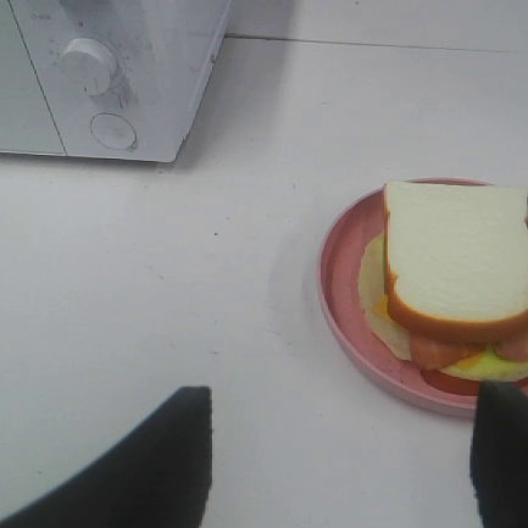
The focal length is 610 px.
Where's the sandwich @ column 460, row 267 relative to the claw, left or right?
It's right for the sandwich @ column 460, row 267.
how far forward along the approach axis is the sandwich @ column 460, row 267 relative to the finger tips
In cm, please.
Something like 27.2 centimeters.
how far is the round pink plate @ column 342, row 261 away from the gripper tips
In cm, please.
33.0 centimeters away.
